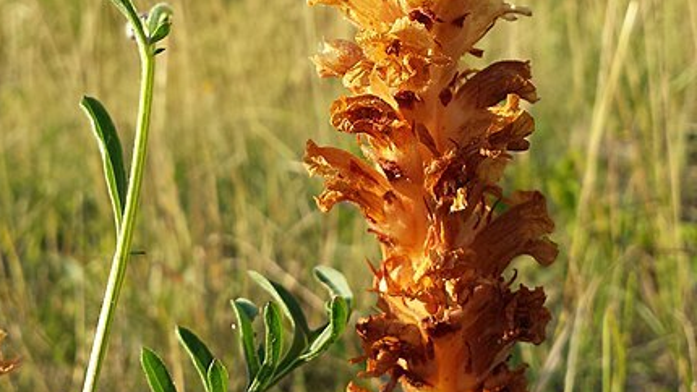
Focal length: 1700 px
(1) Edge to edge, how wide is the narrow green leaflet near x=109, y=153? Reply in plain English.
Solution: It's about 4 mm across.
(2) What's the real length of the narrow green leaflet near x=109, y=153, longest dimension? Reply in plain English.
Solution: About 25 mm, I think.
(3) What is the depth value of the narrow green leaflet near x=109, y=153? Reply in plain English.
Solution: The camera is 328 mm from the narrow green leaflet near x=109, y=153.
